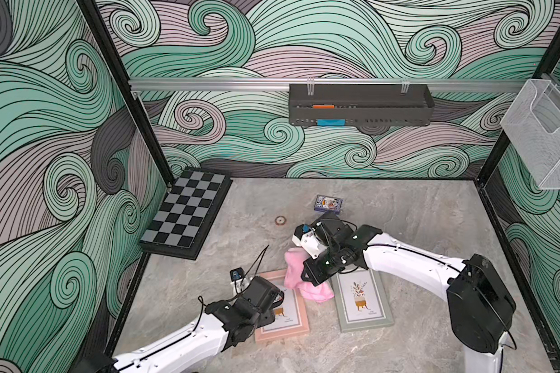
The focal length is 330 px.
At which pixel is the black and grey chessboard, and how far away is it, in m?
(179, 228), 1.046 m
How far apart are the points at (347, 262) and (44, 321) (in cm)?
64.6
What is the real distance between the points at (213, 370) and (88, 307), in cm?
35.4
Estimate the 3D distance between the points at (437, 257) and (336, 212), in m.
0.592
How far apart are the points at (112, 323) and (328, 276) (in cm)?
63.9
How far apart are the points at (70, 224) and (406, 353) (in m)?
0.873
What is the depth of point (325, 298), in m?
0.844
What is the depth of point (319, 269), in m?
0.781
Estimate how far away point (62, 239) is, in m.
0.739
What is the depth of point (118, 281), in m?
0.959
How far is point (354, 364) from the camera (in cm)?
82.4
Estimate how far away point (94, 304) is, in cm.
85.1
